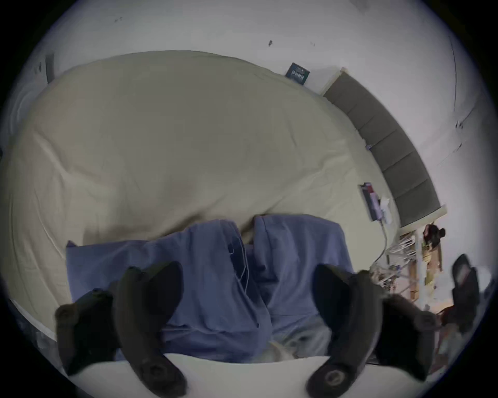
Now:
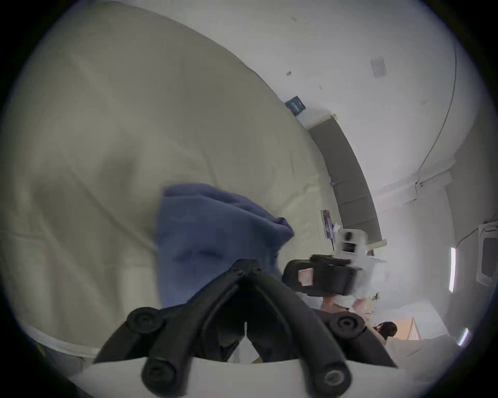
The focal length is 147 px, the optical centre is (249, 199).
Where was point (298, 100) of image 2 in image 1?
[297, 66]
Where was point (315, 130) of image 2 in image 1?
[331, 92]
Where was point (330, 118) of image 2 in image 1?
[341, 74]
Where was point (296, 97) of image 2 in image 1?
[294, 64]
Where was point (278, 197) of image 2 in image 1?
[255, 187]
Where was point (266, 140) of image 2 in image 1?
[235, 116]
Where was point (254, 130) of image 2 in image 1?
[210, 112]
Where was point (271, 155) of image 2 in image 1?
[244, 132]
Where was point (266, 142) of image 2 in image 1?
[235, 119]
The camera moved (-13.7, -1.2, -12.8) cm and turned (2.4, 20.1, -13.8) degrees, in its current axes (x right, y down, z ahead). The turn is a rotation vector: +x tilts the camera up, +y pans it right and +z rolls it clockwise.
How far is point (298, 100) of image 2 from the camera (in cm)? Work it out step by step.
In image 1: (297, 66)
Lens distortion: too large to triangulate
Estimated depth ≈ 102.5 cm
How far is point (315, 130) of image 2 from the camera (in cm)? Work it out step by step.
In image 1: (331, 92)
Lens distortion: too large to triangulate
Estimated depth ≈ 120.4 cm
